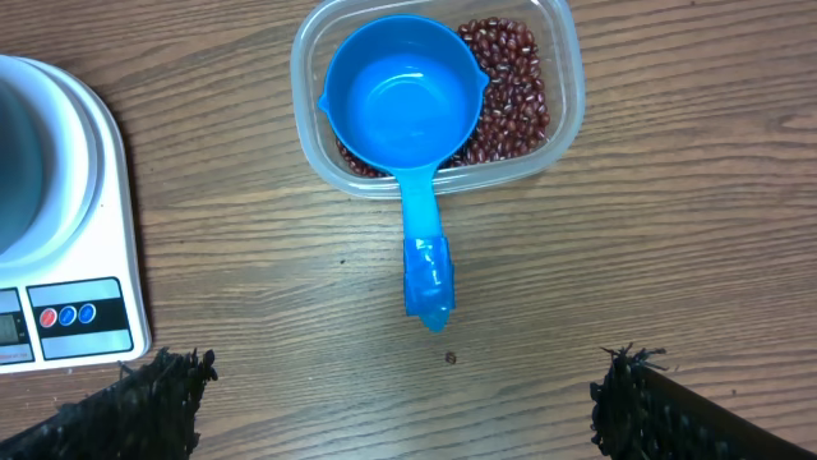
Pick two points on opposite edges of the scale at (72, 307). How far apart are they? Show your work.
True size ≈ 20.4 cm
Edges: (75, 78), (75, 366)
Size in pixels = 366 - 78 = 288 px
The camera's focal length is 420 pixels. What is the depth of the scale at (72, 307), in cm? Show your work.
Depth = focal length · true size / size in pixels = 420 · 20.4 / 288 = 29.8 cm
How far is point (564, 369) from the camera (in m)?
0.30
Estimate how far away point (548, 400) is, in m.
0.30
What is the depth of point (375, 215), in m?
0.30
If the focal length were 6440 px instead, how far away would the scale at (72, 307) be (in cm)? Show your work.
Depth = focal length · true size / size in pixels = 6440 · 20.4 / 288 = 456.2 cm
